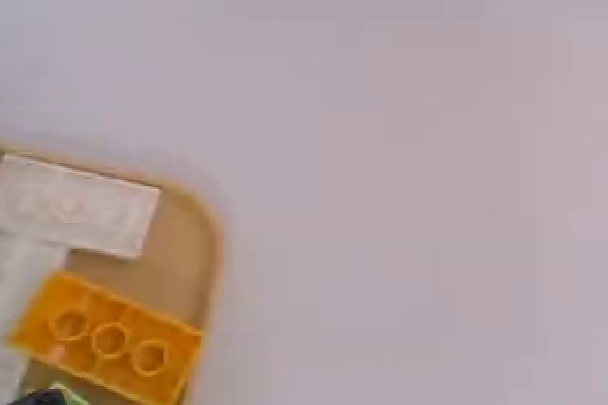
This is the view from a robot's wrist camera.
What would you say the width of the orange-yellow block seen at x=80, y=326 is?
approximately 3.1 centimetres
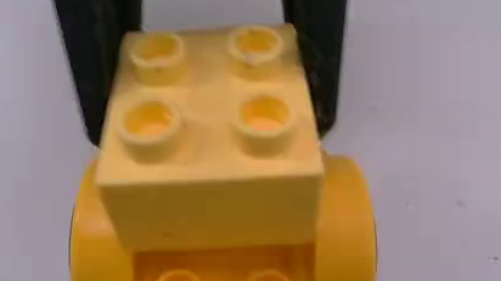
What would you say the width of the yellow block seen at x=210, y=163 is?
approximately 3.2 centimetres
